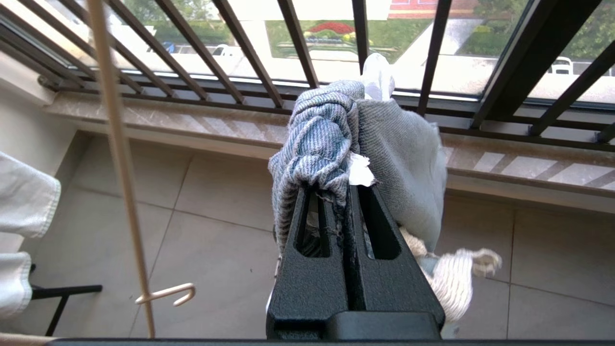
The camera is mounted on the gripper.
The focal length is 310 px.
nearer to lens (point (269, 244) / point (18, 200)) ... Point (18, 200)
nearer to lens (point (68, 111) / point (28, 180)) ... Point (28, 180)
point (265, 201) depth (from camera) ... 1.145 metres
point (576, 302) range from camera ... 0.855 metres
